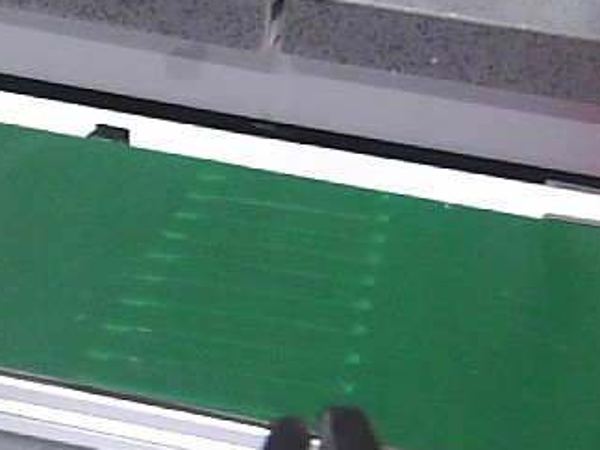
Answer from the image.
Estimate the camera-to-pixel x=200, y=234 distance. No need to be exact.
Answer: 336 millimetres
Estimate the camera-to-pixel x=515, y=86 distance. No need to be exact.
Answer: 514 millimetres
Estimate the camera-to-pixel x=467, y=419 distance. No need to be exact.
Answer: 263 millimetres
